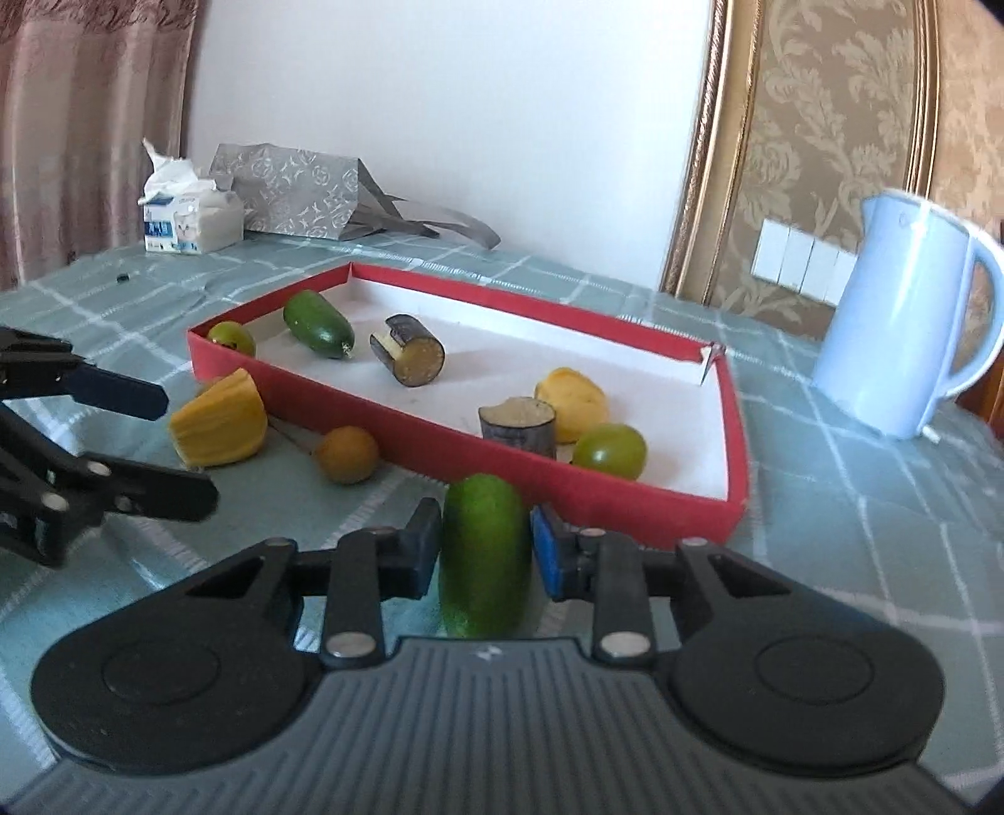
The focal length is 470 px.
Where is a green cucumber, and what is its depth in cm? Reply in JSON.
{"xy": [312, 318], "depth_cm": 28.8}
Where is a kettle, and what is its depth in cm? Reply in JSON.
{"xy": [883, 366], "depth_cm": 32.6}
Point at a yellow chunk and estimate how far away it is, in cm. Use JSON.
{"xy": [224, 425], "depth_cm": 18.7}
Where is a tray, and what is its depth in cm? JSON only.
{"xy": [667, 383], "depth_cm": 32.8}
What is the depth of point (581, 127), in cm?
68.5
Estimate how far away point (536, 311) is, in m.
0.358
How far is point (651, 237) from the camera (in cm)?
72.2
